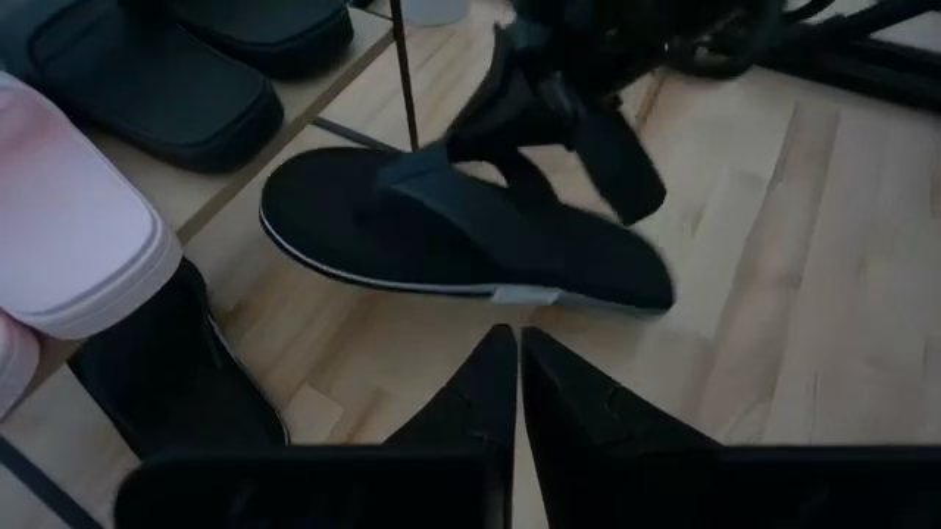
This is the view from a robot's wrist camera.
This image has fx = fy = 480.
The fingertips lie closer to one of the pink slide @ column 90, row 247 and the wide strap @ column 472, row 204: the wide strap.
